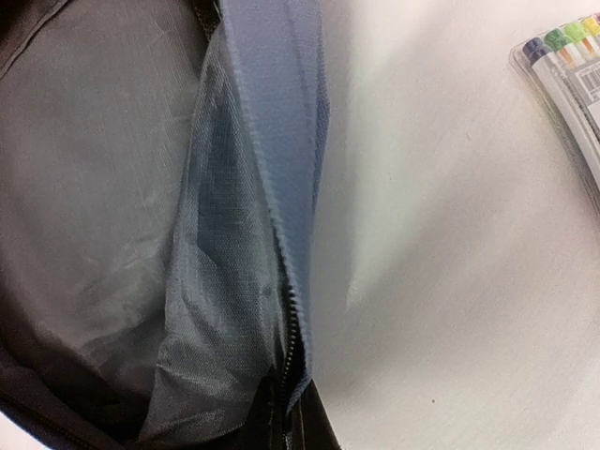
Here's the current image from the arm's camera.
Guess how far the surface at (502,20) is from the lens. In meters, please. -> 0.087 meters
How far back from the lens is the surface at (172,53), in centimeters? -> 11.3 centimeters
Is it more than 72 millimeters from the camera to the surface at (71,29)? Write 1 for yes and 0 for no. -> 1
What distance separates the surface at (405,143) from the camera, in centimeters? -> 9.6 centimeters
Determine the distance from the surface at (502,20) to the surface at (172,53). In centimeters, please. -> 13.1 centimeters
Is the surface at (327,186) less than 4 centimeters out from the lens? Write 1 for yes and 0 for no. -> 0
